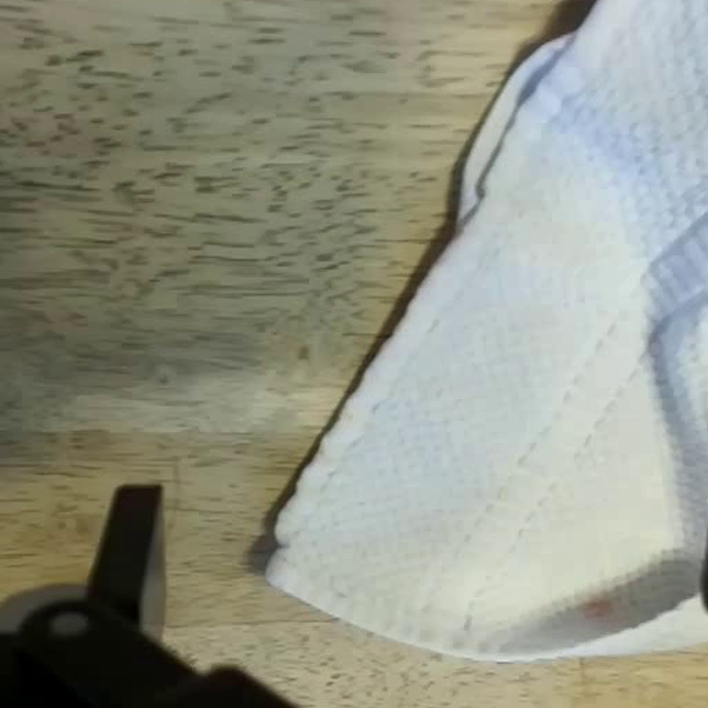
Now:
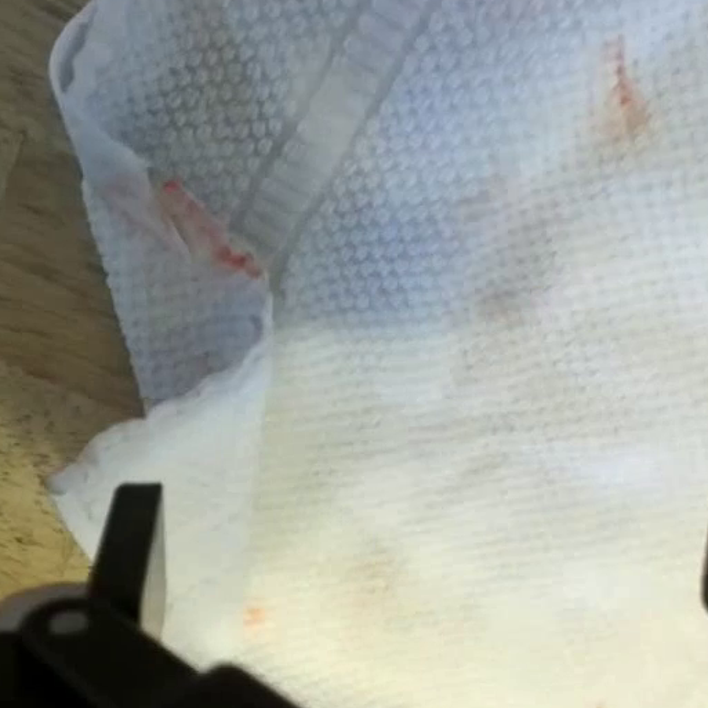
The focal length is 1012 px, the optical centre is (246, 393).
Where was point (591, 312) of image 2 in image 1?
[460, 369]
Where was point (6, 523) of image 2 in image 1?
out of view
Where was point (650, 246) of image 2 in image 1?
[489, 294]
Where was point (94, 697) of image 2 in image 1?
on the gripper
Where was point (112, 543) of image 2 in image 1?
on the gripper
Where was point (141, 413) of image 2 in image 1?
hidden
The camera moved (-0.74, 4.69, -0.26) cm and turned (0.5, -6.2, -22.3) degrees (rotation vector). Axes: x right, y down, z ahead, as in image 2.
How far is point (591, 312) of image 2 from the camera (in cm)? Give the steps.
Match in image 1: (460, 369)
Lens distortion: small
Corrected for the turn = (460, 369) rotated by (-0.5, 6.2, 22.3) degrees = (566, 484)
Parallax in y = 484 - 312 = 172 px
Pixels from centre = 484 - 393 = 91 px
Depth = (focal length · move down - pixels from centre · move ahead) / parallax = (1012 · 4.69 - 91 · (-0.26)) / 172 = (4746.28 - (-23.66)) / 172 = 4769.94 / 172 = 27.7 cm
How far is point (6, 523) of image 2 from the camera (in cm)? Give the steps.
Match in image 1: out of view, so can't triangulate
Depth ≈ 31.4 cm
